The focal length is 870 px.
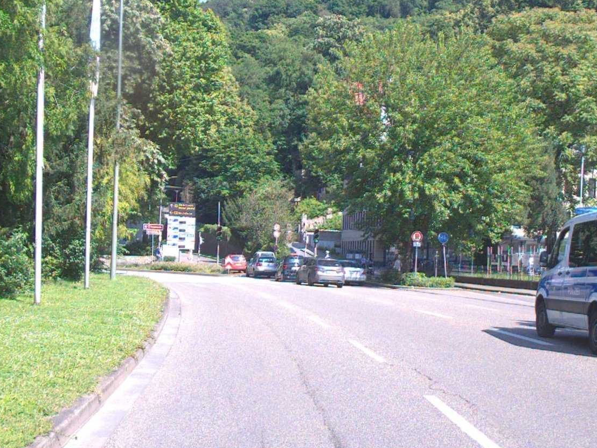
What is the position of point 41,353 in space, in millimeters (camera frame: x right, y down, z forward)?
(-3126, 1503, 10507)

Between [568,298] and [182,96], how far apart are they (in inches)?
2603

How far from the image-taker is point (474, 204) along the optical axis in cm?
4987

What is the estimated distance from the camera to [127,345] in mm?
11791

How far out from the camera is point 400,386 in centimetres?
1013

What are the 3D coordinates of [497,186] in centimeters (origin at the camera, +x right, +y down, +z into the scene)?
(1119, -199, 4916)

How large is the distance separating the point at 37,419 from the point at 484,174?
44.4 metres

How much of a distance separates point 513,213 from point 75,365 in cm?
4665

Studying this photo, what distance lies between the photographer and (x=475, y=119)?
47275 mm

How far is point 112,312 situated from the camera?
17990 millimetres

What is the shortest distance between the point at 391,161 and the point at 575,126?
2049 cm

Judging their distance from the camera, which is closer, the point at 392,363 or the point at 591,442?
the point at 591,442

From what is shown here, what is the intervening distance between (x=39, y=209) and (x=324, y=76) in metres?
31.6

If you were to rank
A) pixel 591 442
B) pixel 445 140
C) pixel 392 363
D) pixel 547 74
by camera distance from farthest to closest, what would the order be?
1. pixel 547 74
2. pixel 445 140
3. pixel 392 363
4. pixel 591 442

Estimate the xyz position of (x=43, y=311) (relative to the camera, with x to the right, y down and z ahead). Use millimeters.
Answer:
(-5318, 1737, 18053)

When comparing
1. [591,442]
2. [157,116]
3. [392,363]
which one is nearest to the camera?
[591,442]

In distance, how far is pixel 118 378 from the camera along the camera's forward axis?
9.65 metres

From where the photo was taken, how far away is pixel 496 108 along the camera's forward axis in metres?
54.0

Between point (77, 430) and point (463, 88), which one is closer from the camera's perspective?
point (77, 430)

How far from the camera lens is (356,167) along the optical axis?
52710 millimetres

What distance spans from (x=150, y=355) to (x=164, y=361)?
65 cm

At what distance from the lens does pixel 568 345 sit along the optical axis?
15365 mm

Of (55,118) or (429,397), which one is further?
(55,118)
